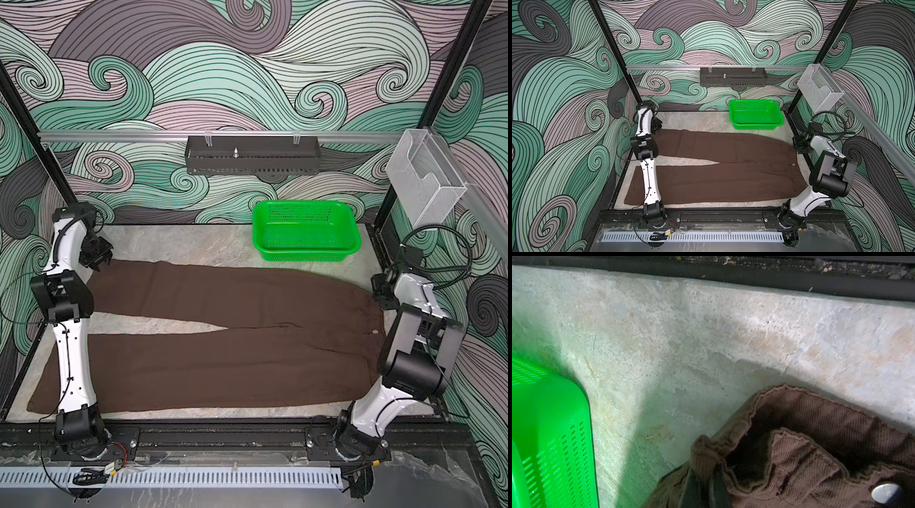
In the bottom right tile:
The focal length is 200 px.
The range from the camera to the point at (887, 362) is 4.7 in.
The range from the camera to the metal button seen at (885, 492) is 5.3 in.
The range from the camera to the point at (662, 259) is 6.9 in.
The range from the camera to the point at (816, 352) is 5.2 in.
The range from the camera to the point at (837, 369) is 5.1 in.
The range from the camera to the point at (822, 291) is 5.2 in.
